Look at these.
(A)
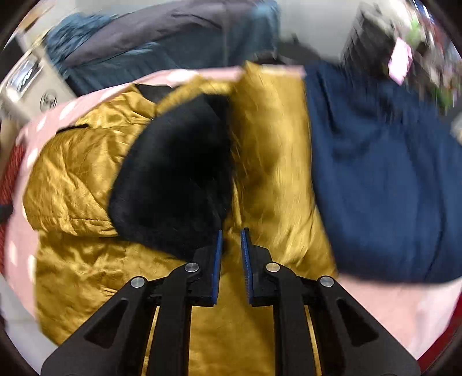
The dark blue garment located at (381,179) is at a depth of 142 millimetres.
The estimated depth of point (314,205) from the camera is 141 millimetres.
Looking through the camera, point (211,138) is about 160 millimetres away.
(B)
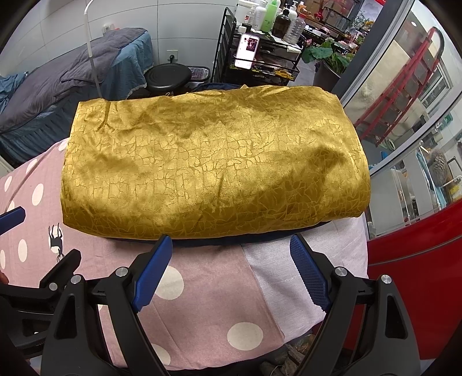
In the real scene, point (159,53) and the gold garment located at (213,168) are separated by 1396 millimetres, point to point.
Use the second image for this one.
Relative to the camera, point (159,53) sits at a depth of 997 millimetres.
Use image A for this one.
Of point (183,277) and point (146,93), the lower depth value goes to point (183,277).
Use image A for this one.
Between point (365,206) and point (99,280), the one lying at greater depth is point (99,280).
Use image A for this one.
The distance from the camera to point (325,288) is 57 millimetres.
